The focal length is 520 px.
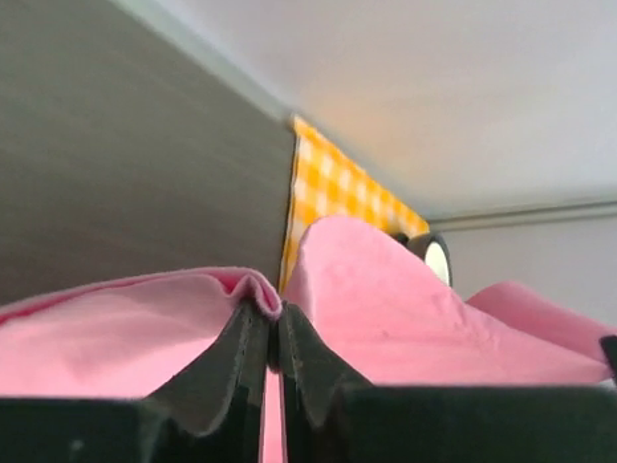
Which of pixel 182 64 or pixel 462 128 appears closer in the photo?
pixel 182 64

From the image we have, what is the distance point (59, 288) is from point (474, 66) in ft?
1.429

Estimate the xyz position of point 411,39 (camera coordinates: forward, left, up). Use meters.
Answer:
(0.495, -0.096, 0.179)

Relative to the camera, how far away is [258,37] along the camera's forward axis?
1.637 ft

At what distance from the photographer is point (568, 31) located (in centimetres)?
47.5

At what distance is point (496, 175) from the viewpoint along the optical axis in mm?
791

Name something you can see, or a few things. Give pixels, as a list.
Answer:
- pink t-shirt (414, 311)

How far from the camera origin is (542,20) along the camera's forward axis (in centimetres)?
46.5

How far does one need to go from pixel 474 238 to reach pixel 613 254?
0.220 metres

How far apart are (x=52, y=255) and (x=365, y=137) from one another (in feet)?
1.474

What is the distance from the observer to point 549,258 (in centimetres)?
89.2

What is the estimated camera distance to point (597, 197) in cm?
85.5

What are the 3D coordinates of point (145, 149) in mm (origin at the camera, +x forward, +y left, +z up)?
(417, 132, 66)

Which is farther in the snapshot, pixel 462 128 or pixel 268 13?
pixel 462 128

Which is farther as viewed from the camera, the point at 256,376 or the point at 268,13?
the point at 268,13

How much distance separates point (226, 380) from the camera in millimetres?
85

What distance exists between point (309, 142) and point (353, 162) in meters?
0.148

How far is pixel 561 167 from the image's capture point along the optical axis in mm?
756
